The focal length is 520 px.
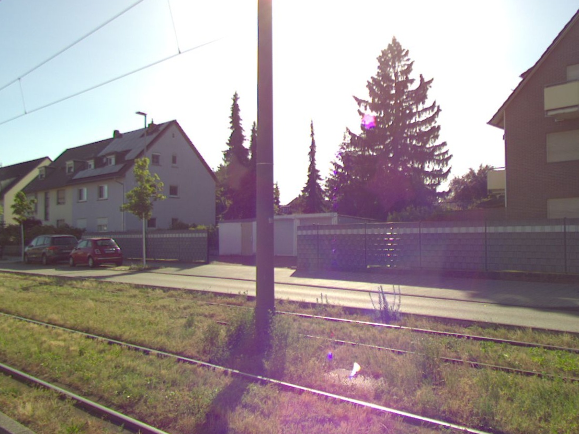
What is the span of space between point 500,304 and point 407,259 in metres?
6.67

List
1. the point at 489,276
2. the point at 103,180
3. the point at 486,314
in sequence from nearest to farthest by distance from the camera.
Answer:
the point at 486,314 < the point at 489,276 < the point at 103,180

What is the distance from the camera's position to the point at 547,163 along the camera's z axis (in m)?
21.6

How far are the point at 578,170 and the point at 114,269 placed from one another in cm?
2351

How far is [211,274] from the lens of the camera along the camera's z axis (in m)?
23.0

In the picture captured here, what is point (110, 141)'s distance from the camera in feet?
186

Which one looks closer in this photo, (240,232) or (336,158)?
(240,232)

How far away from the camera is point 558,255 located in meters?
15.3

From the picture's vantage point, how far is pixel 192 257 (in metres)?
28.4

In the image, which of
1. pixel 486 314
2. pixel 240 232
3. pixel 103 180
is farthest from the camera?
pixel 103 180

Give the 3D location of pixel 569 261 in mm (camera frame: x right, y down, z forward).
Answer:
(8385, 1299, 15044)

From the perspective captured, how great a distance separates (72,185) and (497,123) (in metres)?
40.6

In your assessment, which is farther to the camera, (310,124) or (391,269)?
(310,124)

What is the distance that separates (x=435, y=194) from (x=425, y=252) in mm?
23703

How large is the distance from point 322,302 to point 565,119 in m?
14.5

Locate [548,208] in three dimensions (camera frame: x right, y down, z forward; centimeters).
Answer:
(1110, -33, 2156)

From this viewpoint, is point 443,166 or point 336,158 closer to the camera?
point 443,166

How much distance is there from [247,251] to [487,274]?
651 inches

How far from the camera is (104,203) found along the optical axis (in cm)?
4752

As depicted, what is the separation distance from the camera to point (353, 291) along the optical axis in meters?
15.6

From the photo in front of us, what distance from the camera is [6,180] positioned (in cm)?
7242

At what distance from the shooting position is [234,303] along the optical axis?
465 inches

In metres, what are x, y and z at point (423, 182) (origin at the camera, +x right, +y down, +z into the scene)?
(11.37, -2.88, 43.50)
